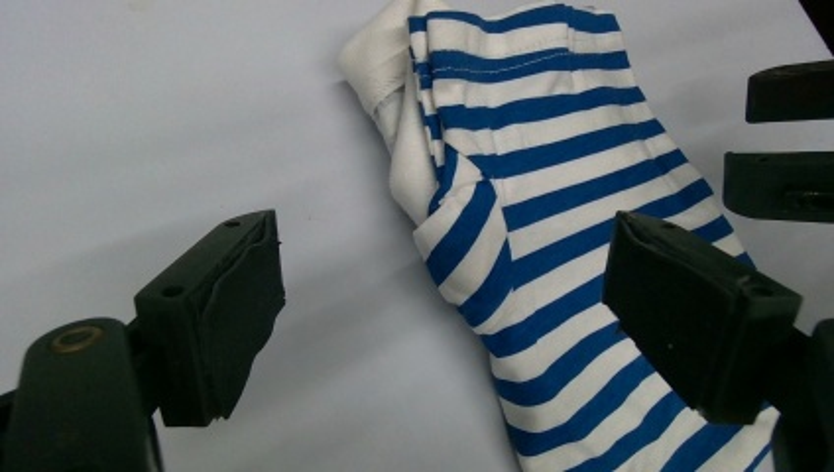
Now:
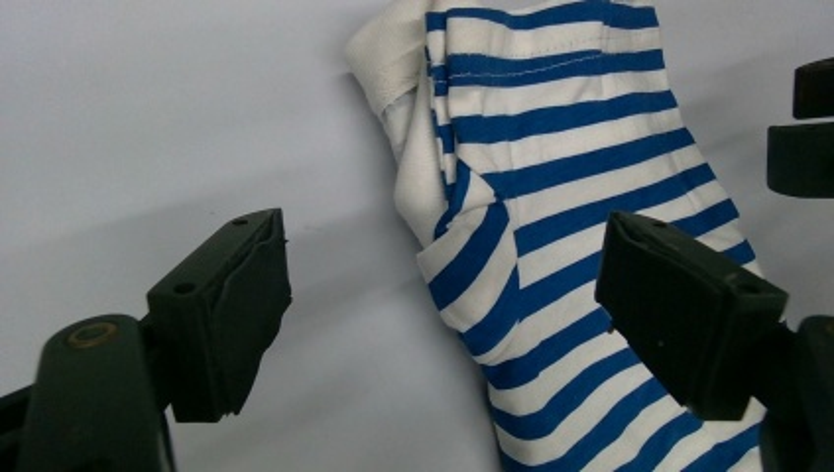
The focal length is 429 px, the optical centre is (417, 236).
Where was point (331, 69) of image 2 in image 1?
[326, 79]
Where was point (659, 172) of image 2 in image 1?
[635, 156]
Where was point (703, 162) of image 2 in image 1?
[674, 148]
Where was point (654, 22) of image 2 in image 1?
[615, 27]
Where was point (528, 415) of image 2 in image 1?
[529, 381]
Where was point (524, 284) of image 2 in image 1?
[516, 256]
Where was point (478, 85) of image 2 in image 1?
[459, 79]
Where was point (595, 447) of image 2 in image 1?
[598, 414]
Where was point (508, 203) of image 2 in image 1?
[494, 182]
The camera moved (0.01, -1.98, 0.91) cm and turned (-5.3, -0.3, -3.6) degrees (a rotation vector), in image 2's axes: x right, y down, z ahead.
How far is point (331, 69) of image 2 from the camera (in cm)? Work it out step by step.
Match in image 1: (326, 79)
Lens distortion: small
With the camera's turn undone = (326, 79) rotated by (5.3, 0.3, 3.6) degrees = (336, 27)
Disparity in y = 27 - 69 = -42 px
Pixels from centre = 27 - 236 = -209 px
Depth = (focal length · move down - pixels from centre · move ahead) / disparity = (429 · (-1.98) - (-209) · 0.91) / (-42) = (-849.42 - (-190.19)) / (-42) = -659.23 / (-42) = 15.7 cm
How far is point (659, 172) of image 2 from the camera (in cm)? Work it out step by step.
Match in image 1: (635, 156)
Lens distortion: small
With the camera's turn undone = (635, 156) rotated by (5.3, 0.3, 3.6) degrees = (648, 128)
Disparity in y = 128 - 172 = -44 px
Pixels from centre = 128 - 236 = -108 px
Depth = (focal length · move down - pixels from centre · move ahead) / disparity = (429 · (-1.98) - (-108) · 0.91) / (-44) = (-849.42 - (-98.28)) / (-44) = -751.14 / (-44) = 17.1 cm
